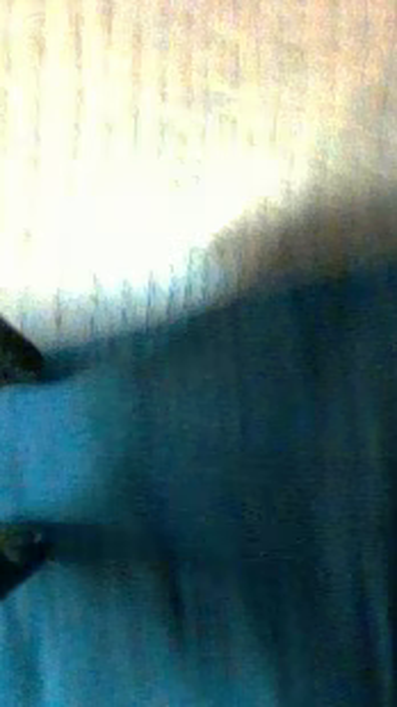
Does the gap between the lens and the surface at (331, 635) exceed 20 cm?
Nope
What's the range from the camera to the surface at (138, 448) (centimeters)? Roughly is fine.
12
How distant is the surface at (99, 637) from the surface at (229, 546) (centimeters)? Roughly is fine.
3
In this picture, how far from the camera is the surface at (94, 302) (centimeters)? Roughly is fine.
13
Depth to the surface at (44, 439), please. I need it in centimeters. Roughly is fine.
13
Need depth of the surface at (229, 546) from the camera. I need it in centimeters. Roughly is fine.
11
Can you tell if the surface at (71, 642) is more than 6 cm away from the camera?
Yep
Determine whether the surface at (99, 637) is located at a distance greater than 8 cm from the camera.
Yep
